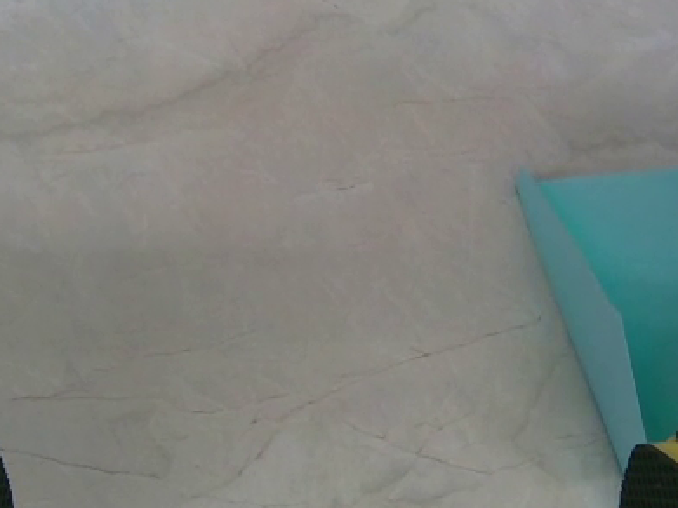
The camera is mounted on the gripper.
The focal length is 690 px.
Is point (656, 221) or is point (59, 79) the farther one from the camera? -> point (656, 221)
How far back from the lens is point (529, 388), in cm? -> 29 cm
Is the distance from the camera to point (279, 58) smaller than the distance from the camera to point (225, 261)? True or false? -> false
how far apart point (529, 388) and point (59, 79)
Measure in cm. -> 24 cm
